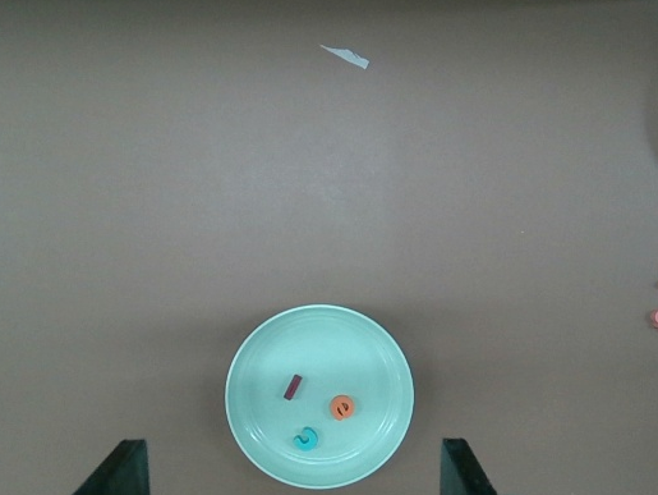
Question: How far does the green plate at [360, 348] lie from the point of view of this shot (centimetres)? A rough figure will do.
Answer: 53

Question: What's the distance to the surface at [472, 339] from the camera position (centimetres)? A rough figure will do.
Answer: 54

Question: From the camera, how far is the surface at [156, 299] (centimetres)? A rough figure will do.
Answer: 53

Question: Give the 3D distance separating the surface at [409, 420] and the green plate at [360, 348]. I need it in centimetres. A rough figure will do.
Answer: 9

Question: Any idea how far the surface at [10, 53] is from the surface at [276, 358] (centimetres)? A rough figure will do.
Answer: 42

